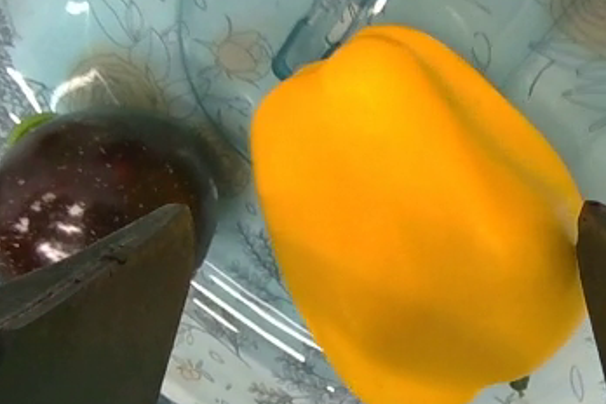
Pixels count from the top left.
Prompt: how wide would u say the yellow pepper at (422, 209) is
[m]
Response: I'd put it at 0.070 m.

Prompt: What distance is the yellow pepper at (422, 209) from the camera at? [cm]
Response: I'd say 14.2 cm.

